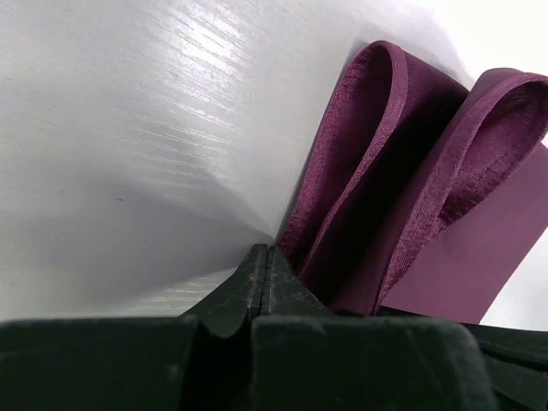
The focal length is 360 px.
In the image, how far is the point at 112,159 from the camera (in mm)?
105

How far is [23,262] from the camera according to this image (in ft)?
0.347

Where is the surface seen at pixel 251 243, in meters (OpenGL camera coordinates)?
(-0.009, -0.015, -0.145)

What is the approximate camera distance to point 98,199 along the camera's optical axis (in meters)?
0.108

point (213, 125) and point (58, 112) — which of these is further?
point (213, 125)

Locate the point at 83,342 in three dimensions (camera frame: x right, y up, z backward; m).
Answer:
(-0.017, -0.012, -0.032)

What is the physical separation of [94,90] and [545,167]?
253 mm

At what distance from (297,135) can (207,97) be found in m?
0.037

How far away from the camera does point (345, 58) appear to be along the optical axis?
0.420 ft

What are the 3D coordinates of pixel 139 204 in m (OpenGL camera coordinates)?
(-0.043, 0.000, -0.115)

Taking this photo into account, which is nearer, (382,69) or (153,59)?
(153,59)

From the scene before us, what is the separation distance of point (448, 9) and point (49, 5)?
0.137m

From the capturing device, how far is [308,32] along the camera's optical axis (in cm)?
11.7

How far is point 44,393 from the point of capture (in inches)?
1.17

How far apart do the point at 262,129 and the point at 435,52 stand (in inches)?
3.31

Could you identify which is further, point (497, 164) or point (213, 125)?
point (497, 164)

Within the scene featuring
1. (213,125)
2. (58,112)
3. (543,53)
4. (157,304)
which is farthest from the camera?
(543,53)

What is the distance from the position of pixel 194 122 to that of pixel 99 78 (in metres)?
0.028

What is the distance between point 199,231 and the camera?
0.429 feet

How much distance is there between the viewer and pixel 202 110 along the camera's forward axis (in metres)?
0.111

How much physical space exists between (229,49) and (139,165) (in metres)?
0.044

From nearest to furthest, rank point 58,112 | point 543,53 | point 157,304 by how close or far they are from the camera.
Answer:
point 58,112 → point 157,304 → point 543,53

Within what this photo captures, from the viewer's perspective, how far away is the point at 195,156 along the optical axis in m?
0.117
